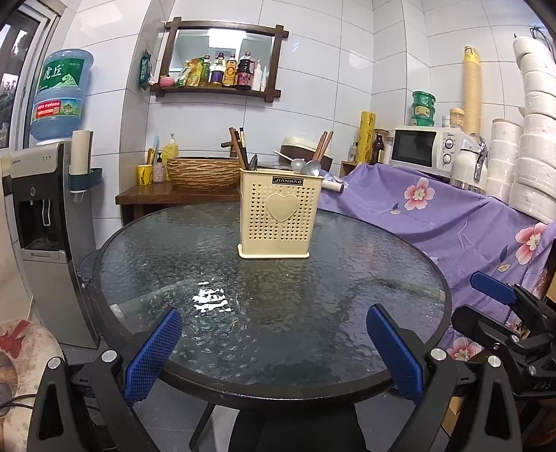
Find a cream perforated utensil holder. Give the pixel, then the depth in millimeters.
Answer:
(275,213), 393 millimeters

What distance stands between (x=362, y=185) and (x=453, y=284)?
29.01 inches

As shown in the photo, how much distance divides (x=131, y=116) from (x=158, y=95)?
0.308 meters

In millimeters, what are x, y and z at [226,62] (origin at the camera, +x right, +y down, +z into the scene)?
(-291, -950, 1066)

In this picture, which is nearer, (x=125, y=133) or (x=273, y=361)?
(x=273, y=361)

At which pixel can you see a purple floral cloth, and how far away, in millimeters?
[444, 221], 693 millimeters

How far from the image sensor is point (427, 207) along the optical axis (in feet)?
2.639

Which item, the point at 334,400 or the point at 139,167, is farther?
the point at 139,167

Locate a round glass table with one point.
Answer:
(268,307)

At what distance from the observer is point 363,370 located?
19.0 cm

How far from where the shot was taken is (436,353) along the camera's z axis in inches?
2.38

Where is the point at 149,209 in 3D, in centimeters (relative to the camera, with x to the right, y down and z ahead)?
(-56.7, -8.1, 90.3)

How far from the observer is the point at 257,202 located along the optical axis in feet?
1.259

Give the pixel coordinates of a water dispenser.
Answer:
[47, 228]

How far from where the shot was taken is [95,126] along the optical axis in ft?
2.350

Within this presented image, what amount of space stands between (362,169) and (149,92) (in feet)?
4.409

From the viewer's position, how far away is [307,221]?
0.416 meters

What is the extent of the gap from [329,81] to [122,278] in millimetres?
1593

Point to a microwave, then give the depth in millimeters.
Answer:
(424, 151), 939 millimeters

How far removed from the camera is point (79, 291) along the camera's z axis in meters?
0.660

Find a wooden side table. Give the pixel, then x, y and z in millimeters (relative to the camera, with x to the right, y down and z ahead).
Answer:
[170, 193], at (-452, -144, 897)

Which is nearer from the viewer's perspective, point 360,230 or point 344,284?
point 344,284

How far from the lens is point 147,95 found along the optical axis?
3.326ft
